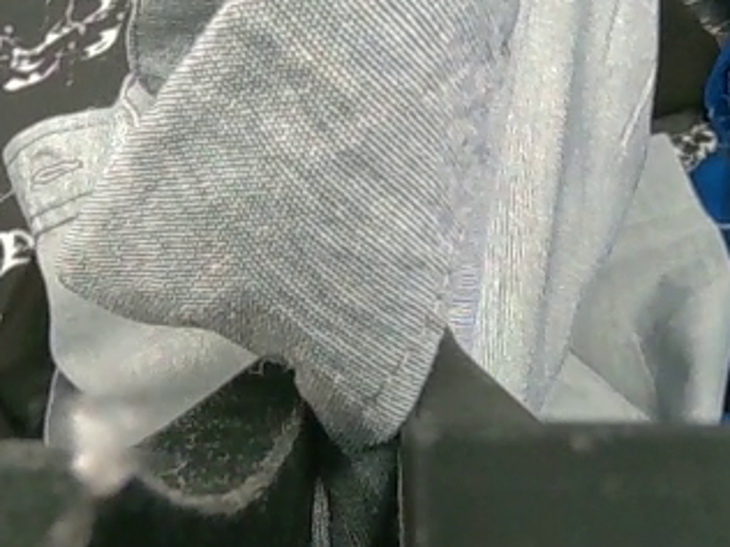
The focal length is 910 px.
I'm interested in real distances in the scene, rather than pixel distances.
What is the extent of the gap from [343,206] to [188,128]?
16 millimetres

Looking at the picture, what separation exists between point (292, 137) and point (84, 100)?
1.719ft

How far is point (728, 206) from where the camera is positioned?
505 millimetres

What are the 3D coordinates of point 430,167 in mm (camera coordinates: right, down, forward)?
(7, -11, 89)

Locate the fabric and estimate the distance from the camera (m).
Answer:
[370, 88], 0.085 m

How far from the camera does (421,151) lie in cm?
8.8

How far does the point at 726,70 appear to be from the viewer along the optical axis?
20.48 inches

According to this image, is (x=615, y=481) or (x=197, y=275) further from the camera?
(x=197, y=275)

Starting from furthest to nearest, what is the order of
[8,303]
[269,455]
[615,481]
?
[8,303]
[269,455]
[615,481]

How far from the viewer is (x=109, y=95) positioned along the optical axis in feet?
1.872

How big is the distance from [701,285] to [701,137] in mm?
144

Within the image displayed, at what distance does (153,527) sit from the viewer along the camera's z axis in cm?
4.3

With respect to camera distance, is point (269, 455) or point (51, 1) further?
point (51, 1)

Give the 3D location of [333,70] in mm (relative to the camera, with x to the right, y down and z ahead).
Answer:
(-3, -19, 84)

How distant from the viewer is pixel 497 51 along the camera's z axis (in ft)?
0.303

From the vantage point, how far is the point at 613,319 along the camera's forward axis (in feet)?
1.439

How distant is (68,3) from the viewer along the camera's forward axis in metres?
0.600
